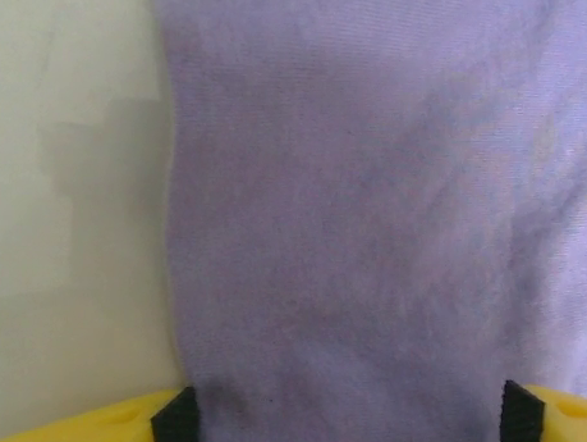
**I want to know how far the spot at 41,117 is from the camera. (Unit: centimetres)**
8.3 cm

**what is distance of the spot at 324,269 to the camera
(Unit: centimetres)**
9.8 cm

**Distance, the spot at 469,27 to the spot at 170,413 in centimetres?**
9.1 cm

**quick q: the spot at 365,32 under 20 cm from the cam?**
yes

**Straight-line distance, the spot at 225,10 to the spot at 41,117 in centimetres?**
3.4 cm

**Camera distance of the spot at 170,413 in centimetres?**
8.3 cm

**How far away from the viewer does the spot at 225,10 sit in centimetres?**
8.7 cm

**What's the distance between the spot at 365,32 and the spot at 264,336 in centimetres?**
6.0 cm

